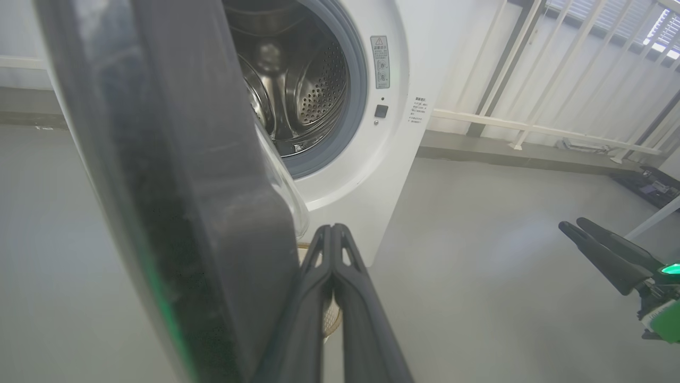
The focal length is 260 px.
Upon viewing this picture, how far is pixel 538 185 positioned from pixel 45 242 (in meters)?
2.093

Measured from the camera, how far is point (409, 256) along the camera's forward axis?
0.844 meters

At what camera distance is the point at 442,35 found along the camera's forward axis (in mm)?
380

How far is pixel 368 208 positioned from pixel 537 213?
112.3cm

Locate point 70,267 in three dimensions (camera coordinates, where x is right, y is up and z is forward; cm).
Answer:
(-60.6, -18.4, 58.4)

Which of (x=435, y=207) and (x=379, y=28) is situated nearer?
(x=379, y=28)

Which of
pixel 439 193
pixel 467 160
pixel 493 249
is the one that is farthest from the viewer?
pixel 467 160

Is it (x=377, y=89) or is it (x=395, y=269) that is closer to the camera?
(x=377, y=89)

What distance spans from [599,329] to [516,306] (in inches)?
10.97

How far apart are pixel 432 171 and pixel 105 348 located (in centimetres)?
133.2

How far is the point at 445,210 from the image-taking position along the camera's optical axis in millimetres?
1108

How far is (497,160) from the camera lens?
5.246 feet

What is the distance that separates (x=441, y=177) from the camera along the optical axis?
1.330 m

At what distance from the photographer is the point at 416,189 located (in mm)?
1183

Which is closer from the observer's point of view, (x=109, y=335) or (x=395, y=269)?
(x=109, y=335)

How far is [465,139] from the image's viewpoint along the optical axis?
5.144ft

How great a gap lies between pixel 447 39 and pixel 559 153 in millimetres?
2047

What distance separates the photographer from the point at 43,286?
53.7 cm

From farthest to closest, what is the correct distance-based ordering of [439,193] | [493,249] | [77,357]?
[439,193]
[493,249]
[77,357]

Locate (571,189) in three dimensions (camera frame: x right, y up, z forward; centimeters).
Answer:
(142.5, -1.4, 156.1)

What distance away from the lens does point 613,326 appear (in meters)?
0.780

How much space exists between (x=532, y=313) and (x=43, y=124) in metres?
1.818

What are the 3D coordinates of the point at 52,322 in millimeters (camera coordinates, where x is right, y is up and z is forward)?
(-555, -265, 491)
